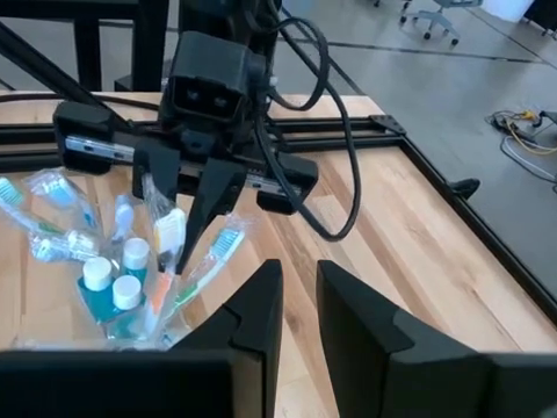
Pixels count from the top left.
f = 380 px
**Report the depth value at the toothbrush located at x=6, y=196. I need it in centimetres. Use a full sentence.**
The toothbrush located at x=6, y=196 is at a depth of 25.9 cm.

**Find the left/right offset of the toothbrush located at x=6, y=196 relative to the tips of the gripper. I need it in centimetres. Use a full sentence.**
The lateral move that lines the hand up with the toothbrush located at x=6, y=196 is 18.9 cm left.

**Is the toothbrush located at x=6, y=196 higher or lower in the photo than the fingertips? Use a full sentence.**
In the photo, the toothbrush located at x=6, y=196 appears higher than the fingertips.

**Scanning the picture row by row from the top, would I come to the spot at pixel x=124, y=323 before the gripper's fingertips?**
No.

